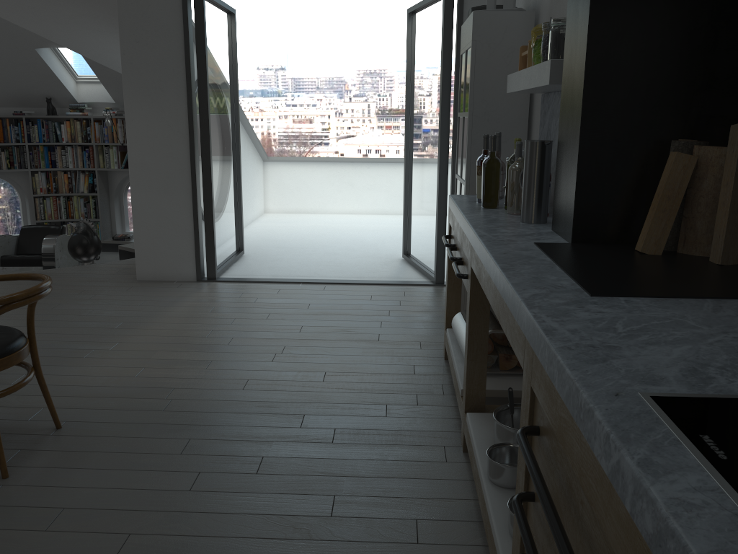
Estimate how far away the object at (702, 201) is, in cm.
203.0
